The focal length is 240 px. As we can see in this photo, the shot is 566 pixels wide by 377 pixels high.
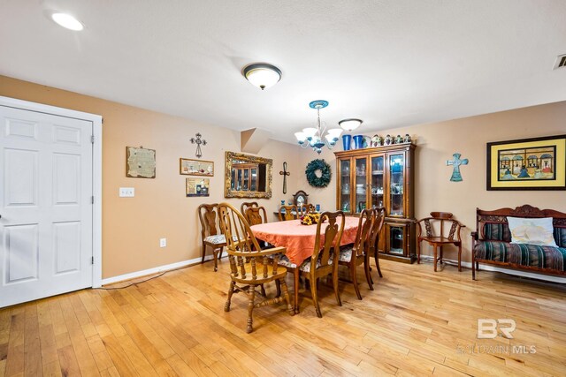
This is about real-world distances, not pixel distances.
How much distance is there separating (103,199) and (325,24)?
10.2 ft

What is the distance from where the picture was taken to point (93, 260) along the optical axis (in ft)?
9.35

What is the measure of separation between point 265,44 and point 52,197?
279cm

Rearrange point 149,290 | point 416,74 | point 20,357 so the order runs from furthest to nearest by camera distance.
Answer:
point 149,290 → point 416,74 → point 20,357

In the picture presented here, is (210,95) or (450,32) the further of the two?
(210,95)

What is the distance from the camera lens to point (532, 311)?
2.31 meters

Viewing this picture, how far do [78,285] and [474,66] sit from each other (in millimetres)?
4731

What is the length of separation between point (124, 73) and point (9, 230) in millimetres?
1946

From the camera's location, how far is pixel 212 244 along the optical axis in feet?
11.5

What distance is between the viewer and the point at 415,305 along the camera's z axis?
2.42 meters

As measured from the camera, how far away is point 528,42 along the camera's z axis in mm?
1838

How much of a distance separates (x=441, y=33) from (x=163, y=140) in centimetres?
343

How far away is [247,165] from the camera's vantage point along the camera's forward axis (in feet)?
15.1

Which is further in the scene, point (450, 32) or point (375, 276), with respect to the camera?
point (375, 276)

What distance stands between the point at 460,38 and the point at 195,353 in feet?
9.95

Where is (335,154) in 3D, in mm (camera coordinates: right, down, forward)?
(1052, -690, 4766)

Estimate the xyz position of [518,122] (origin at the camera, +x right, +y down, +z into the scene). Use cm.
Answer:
(329, -92, 332)

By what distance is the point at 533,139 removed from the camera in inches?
126

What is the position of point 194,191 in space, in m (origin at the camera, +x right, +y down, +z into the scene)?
(-1.43, 0.04, 3.83)

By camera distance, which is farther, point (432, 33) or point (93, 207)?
point (93, 207)

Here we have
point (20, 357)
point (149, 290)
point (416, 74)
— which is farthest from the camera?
point (149, 290)

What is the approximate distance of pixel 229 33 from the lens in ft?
5.73

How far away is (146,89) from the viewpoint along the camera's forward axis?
2701 mm
